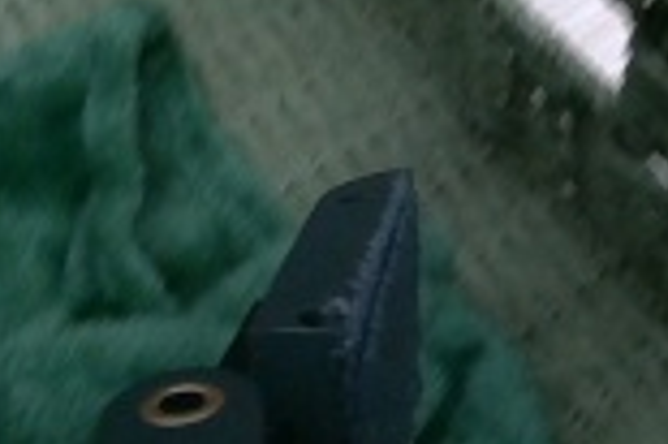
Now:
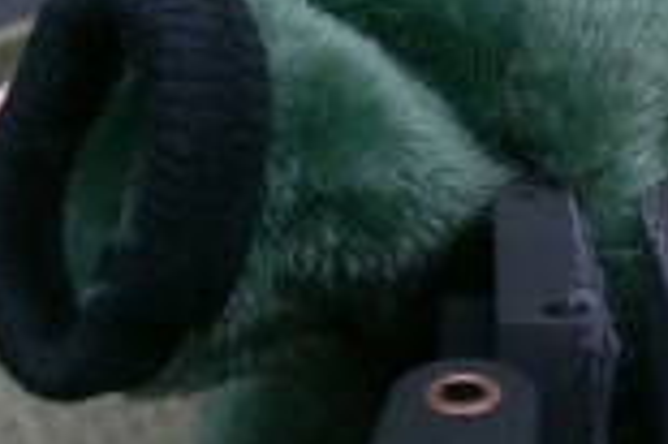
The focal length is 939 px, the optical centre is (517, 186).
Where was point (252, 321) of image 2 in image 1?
on the gripper
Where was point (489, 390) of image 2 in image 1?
on the gripper
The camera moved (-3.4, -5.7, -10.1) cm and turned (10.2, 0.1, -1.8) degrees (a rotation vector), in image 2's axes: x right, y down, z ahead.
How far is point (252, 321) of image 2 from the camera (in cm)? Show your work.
Match in image 1: it moves with the camera, so can't triangulate
Depth ≈ 9.5 cm
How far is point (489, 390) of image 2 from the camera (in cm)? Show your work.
Match in image 1: it moves with the camera, so can't triangulate
Depth ≈ 7.2 cm
